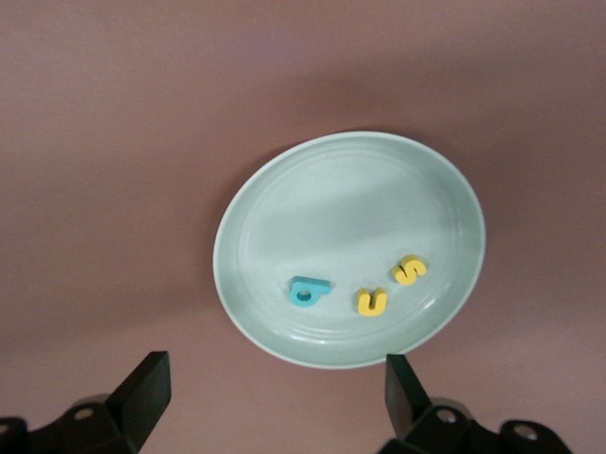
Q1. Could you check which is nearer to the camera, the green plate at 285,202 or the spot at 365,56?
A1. the spot at 365,56

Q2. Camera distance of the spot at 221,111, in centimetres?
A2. 23.7 centimetres

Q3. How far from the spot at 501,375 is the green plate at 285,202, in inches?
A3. 11.4 inches

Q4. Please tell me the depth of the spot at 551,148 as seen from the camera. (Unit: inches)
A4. 10.5 inches

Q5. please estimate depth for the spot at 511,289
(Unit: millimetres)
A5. 321 millimetres

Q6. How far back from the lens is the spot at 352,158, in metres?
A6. 0.253 metres

